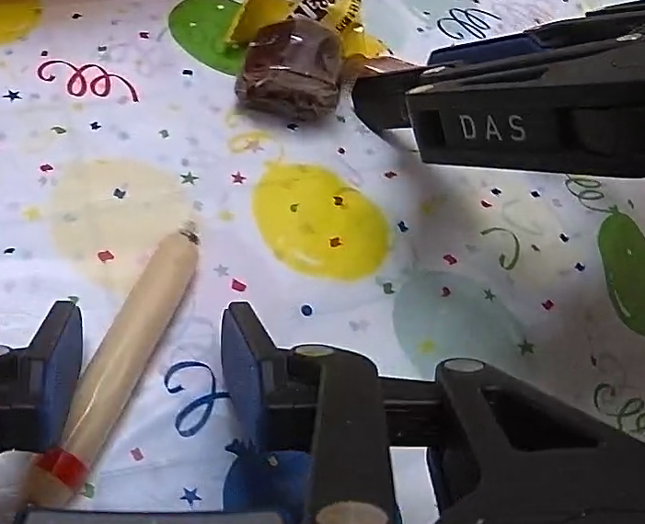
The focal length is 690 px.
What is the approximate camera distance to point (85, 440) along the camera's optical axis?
0.465ft

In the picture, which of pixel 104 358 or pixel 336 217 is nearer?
pixel 104 358

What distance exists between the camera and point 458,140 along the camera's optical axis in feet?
0.525

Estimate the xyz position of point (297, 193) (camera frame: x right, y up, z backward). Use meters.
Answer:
(-0.008, 0.021, -0.215)

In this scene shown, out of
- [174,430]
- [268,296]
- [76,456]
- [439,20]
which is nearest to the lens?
[76,456]

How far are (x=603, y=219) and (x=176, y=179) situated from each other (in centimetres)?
15.6

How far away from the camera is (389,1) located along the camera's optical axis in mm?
299

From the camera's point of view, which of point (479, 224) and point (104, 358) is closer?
point (104, 358)

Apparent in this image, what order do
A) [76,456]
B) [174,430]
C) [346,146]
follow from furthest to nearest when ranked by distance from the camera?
1. [346,146]
2. [174,430]
3. [76,456]

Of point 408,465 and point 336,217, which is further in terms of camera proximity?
point 336,217

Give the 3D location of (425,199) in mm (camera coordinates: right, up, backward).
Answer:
(34, 20, -226)

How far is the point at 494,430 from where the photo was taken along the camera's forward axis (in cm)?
8.5

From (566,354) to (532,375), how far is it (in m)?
0.016

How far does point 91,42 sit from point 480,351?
0.174 meters

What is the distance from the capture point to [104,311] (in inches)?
6.85

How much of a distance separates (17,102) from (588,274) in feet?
0.664

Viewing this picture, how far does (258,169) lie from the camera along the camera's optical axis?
218mm

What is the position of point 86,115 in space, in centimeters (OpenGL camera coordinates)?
(-7.7, 4.8, -21.3)

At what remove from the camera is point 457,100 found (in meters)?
0.156

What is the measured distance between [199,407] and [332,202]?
0.082 meters

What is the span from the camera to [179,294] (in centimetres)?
17.6

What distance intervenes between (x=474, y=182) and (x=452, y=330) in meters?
0.064

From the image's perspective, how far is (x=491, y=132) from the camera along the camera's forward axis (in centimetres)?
15.2
